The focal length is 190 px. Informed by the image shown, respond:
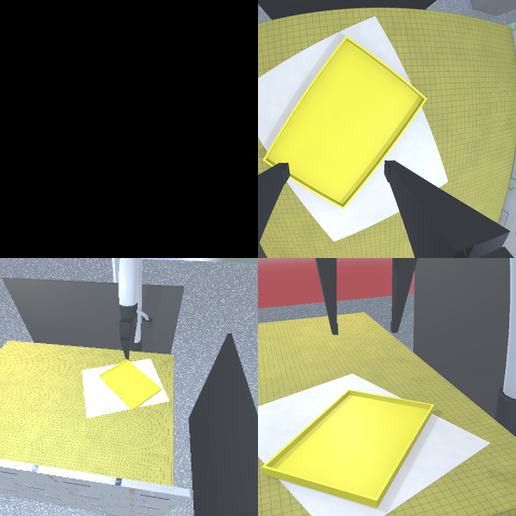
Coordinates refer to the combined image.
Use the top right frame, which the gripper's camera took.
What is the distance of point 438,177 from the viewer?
17.77 inches

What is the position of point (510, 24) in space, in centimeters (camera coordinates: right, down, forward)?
(41.1, -31.6, 44.5)

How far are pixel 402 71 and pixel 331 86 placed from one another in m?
0.148

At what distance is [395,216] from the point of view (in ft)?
1.446

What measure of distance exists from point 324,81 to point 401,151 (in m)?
0.217

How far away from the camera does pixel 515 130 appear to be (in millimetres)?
514

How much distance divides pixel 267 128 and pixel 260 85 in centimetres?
8.9

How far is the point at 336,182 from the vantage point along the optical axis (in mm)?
376

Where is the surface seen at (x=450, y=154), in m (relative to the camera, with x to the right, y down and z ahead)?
(0.160, 0.062, 0.448)

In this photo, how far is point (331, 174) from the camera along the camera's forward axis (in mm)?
370

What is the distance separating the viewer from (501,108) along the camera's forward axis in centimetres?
47.6

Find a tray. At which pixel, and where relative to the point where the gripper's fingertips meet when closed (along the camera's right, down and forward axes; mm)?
[345,123], offset (-35, -47, 194)

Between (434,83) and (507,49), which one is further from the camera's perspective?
(507,49)

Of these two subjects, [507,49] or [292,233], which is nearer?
[292,233]

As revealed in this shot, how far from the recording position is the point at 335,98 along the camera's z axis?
0.344 m

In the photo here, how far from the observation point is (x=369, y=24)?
33.8 cm

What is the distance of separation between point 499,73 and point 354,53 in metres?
0.402

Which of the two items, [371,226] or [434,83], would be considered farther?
[371,226]
